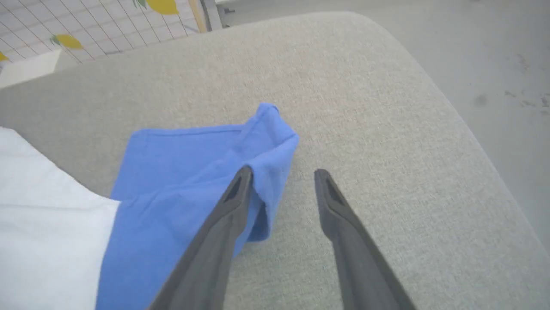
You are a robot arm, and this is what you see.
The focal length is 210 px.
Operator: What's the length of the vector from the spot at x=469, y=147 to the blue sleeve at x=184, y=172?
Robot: 11.1 inches
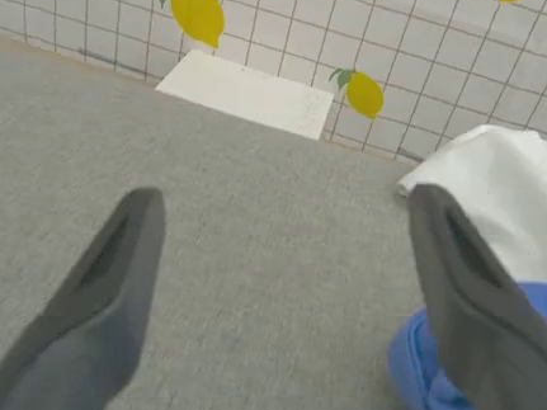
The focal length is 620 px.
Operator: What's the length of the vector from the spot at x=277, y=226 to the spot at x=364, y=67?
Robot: 23.9 inches
